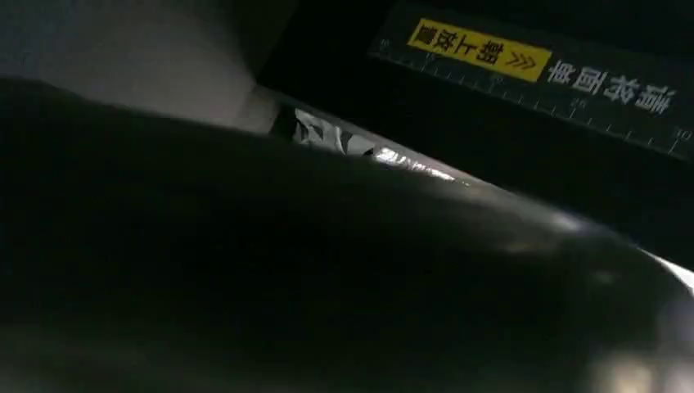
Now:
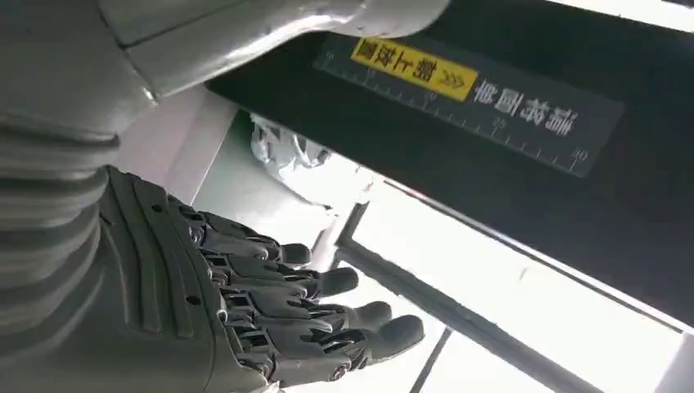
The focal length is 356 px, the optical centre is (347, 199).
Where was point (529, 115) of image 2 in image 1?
[615, 94]
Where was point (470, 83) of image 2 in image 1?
[542, 63]
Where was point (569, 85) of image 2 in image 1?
[663, 60]
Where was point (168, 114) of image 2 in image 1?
[215, 101]
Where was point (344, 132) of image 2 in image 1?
[401, 118]
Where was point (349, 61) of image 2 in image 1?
[405, 48]
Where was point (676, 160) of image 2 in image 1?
out of view
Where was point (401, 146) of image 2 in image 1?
[465, 131]
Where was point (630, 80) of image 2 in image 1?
out of view
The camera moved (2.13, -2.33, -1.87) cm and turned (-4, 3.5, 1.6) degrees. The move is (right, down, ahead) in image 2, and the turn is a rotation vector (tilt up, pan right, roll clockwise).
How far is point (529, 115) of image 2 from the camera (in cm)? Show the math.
Match in image 1: (615, 94)
Lens distortion: small
With the camera's turn undone = (615, 94) rotated by (4, -3.5, -1.6) degrees = (585, 64)
Shift in x = 585 - 529 = 56 px
Pixels from centre = 585 - 347 = 238 px
Depth = (focal length · move right - pixels from centre · move ahead) / shift = (356 · 2.13 - 238 · (-1.87)) / 56 = (758.28 - (-445.06)) / 56 = 1203.34 / 56 = 21.5 cm
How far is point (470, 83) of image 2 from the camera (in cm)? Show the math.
Match in image 1: (542, 63)
Lens distortion: small
With the camera's turn undone = (542, 63) rotated by (4, -3.5, -1.6) degrees = (516, 33)
Shift in y = 33 - 83 = -50 px
Pixels from centre = 33 - 199 = -166 px
Depth = (focal length · move down - pixels from centre · move ahead) / shift = (356 · (-2.33) - (-166) · (-1.87)) / (-50) = (-829.48 - 310.42) / (-50) = -1139.9 / (-50) = 22.8 cm
